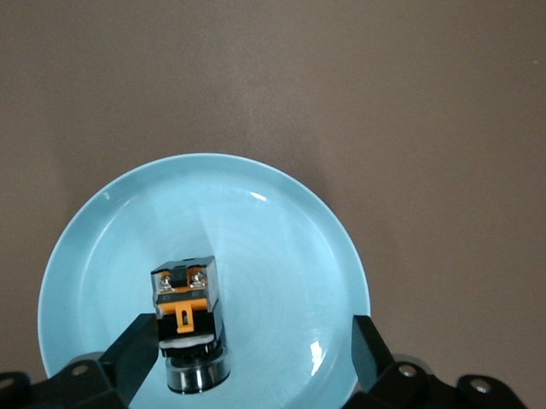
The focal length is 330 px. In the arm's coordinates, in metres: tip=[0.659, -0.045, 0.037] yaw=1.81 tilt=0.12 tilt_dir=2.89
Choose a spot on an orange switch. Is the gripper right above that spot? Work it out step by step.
Orange switch: at (188, 319)
Going straight down, the gripper lands at: (255, 311)
Offset right in the image ≈ -0.034 m
Offset up in the image ≈ 0.006 m (measured in the arm's xy plane; from this camera angle, the point appears below the landing spot)
Image right, in the arm's axes = (cos(yaw), sin(yaw)) = (cos(1.81), sin(1.81)) = (-0.237, 0.972)
Image up, in the arm's axes = (-sin(yaw), cos(yaw)) = (-0.972, -0.237)
Move = offset right × image right + offset up × image up = -0.034 × (-0.237, 0.972) + 0.006 × (-0.972, -0.237) = (0.002, -0.034) m
Goal = tip + move = (0.659, -0.045) + (0.002, -0.034) = (0.661, -0.079) m
Length of the move = √(0.002² + (-0.034)²) = 0.034 m
Lined up (within 0.02 m)? 0.034 ≥ 0.02, so no
